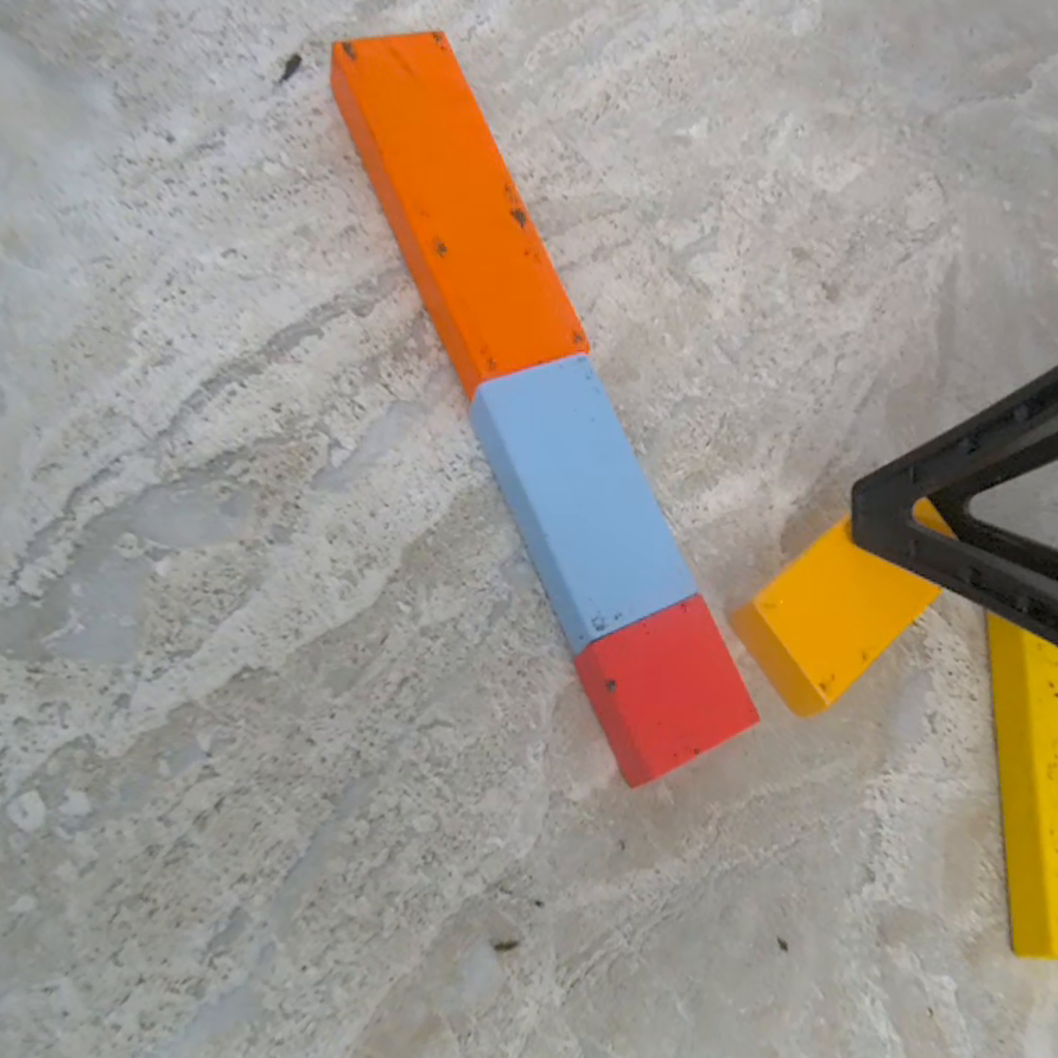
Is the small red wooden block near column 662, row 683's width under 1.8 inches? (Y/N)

Y

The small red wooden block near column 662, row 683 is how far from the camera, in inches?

7.9 inches.

